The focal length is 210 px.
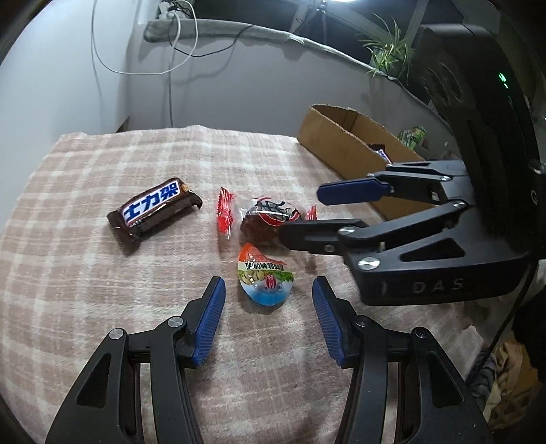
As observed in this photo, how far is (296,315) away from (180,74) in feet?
2.200

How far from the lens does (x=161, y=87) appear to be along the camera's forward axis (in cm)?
47.2

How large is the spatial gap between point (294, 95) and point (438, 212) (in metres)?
0.681

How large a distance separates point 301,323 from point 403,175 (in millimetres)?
123

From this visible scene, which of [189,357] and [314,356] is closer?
[189,357]

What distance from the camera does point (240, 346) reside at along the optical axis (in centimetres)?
11.0

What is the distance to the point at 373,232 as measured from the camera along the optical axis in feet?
0.263

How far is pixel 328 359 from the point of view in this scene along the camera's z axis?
0.378 ft

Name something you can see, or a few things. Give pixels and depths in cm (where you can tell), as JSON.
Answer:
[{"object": "plaid cloth", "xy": [85, 272]}, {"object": "small jelly cup", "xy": [266, 278], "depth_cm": 12.7}, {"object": "cardboard box", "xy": [344, 140], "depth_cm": 23.1}]

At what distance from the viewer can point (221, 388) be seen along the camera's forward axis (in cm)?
9.0

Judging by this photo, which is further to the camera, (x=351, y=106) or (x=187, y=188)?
(x=351, y=106)

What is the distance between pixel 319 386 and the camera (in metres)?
0.102

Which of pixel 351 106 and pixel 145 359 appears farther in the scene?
pixel 351 106

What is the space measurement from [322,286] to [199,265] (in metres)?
0.084

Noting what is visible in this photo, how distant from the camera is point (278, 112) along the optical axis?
636mm

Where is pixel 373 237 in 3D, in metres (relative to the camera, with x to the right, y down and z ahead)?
(0.042, 0.004, 0.078)

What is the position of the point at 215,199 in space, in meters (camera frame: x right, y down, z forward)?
(-0.048, -0.025, 0.182)

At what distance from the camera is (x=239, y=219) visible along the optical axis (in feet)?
0.539
